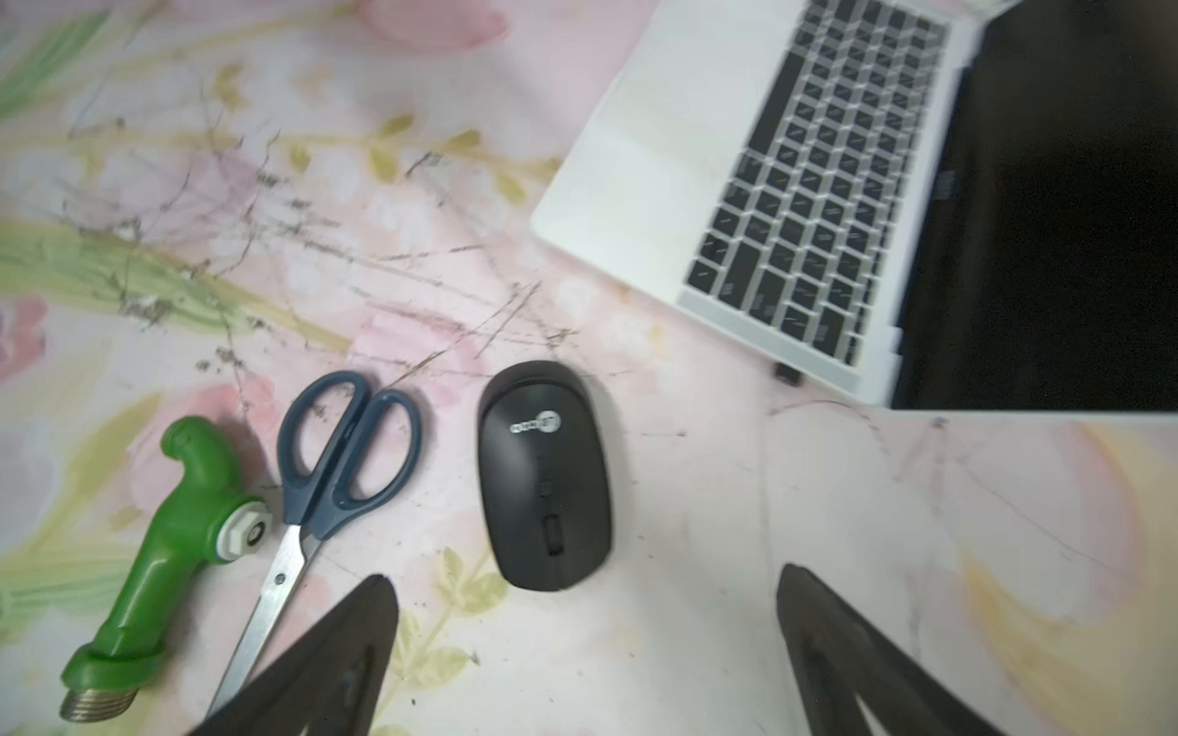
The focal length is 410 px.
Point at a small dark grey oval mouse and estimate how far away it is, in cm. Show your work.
Position in the image: (545, 474)
Edges: (479, 486), (606, 466)
Apparent size = √((606 − 479)² + (486 − 466)²) = 129 px
Physical size ≈ 5.7 cm
Distance from the camera = focal length × physical size ÷ apparent size = 410 × 5.7 ÷ 129 = 18.1 cm
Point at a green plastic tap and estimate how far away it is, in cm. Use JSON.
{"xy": [172, 529], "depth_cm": 17.0}
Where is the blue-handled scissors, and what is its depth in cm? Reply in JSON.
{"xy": [347, 439], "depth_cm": 19.9}
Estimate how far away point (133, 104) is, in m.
0.25
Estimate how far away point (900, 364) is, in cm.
22.5
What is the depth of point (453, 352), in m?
0.22
